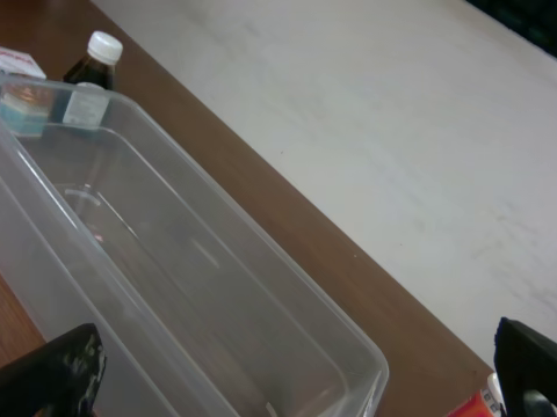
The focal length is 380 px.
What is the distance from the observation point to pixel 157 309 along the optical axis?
1.009ft

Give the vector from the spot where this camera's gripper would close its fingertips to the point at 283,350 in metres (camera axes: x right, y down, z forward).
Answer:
(0.003, 0.074, 0.192)

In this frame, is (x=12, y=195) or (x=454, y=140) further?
(x=454, y=140)

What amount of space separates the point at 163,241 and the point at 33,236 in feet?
0.41

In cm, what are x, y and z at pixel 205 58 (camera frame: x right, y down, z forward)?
(-14.5, -30.1, 75.3)

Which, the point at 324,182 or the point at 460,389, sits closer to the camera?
the point at 460,389

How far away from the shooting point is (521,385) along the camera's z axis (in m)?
0.08

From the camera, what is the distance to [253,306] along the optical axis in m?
0.30

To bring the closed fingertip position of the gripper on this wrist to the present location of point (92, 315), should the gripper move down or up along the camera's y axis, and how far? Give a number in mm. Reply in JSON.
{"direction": "down", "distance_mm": 24}

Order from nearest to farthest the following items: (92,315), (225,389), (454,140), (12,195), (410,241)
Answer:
(92,315) < (12,195) < (225,389) < (454,140) < (410,241)

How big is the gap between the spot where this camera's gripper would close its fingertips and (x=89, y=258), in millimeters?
141

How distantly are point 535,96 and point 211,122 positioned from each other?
1.729ft

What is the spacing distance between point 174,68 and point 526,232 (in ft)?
2.34

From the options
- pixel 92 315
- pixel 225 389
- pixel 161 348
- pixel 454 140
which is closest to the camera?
pixel 161 348

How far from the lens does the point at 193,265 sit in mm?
332

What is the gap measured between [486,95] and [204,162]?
16.71 inches

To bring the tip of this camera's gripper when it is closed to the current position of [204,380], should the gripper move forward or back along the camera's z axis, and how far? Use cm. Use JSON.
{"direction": "forward", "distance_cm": 7.6}

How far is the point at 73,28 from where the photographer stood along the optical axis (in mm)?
686

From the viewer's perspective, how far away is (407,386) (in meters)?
0.42

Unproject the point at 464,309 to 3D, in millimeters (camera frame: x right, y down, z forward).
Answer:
(295, 161, 588)

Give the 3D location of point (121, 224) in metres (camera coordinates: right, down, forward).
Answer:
(-0.151, 0.015, 0.364)

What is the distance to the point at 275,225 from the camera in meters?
0.55

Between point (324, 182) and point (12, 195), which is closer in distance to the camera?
point (12, 195)

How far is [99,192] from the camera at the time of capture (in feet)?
1.23

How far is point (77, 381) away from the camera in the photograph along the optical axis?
83 mm

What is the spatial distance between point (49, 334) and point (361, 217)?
0.50 meters

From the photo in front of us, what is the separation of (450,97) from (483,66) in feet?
0.19
